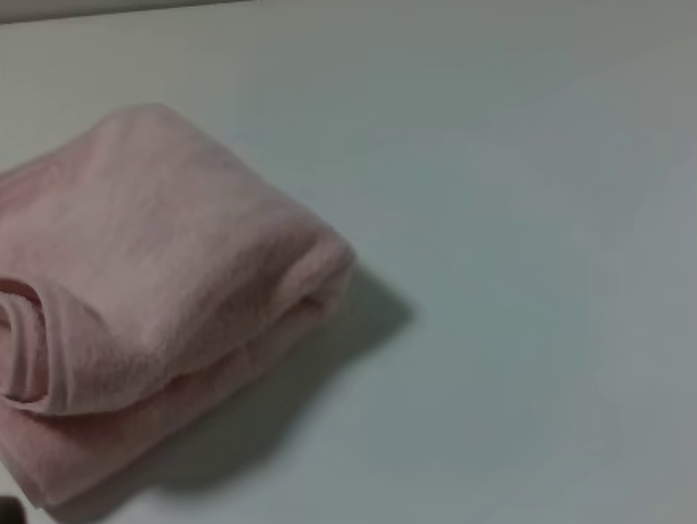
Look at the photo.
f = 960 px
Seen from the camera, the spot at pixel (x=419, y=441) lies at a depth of 17 inches.
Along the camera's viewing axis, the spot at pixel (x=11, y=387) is 16 inches out.
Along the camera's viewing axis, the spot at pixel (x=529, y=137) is 22 inches out.
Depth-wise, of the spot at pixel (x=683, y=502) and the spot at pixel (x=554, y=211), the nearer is the spot at pixel (x=683, y=502).
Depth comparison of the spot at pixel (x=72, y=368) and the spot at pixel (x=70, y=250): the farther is the spot at pixel (x=70, y=250).
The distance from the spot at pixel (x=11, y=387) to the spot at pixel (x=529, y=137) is 12 inches.
